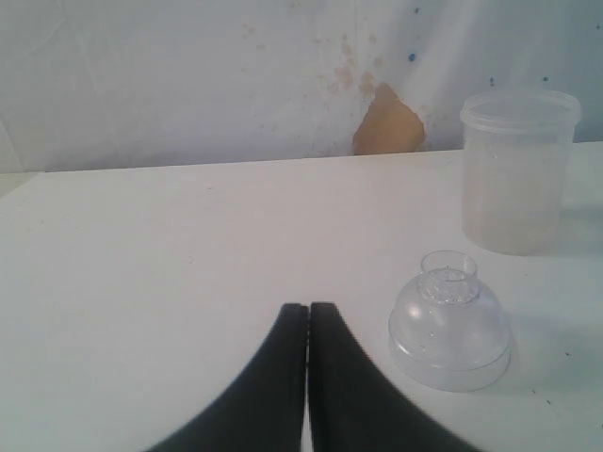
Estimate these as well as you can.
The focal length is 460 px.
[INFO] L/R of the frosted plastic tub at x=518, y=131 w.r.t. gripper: right
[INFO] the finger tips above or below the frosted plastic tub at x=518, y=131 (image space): below
